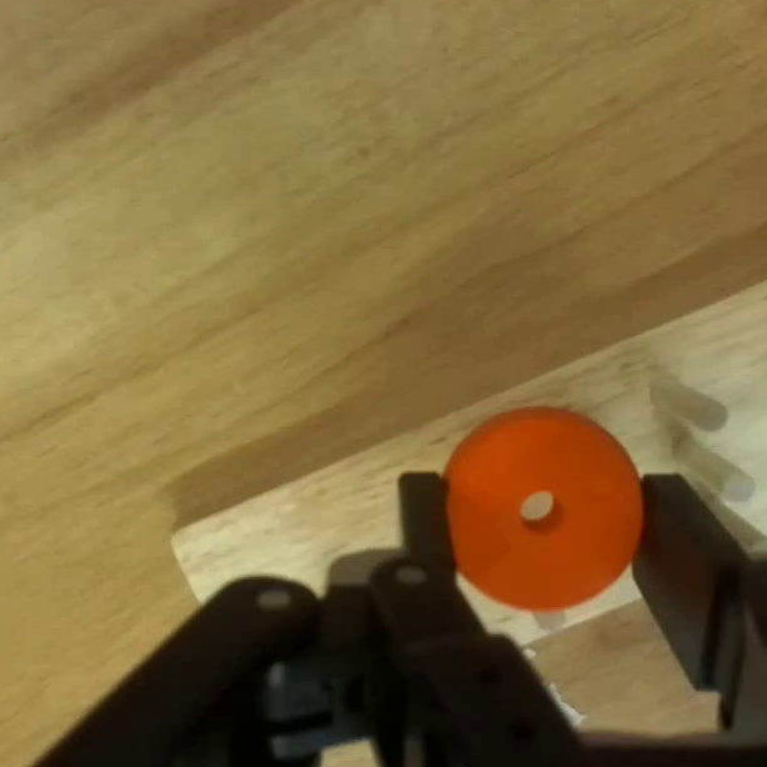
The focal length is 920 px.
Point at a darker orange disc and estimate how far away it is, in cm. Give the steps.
Location: (540, 559)
Edge pixels: (538, 409), (551, 610)
Span in pixels = √((551 − 538)² + (610 − 409)²) = 201 px
Real span ≈ 3.6 cm
Depth = focal length × real span ÷ span in pixels = 920 × 3.6 ÷ 201 = 16.5 cm
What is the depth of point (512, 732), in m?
0.088
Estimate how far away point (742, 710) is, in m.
0.121
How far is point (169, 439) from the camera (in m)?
0.200
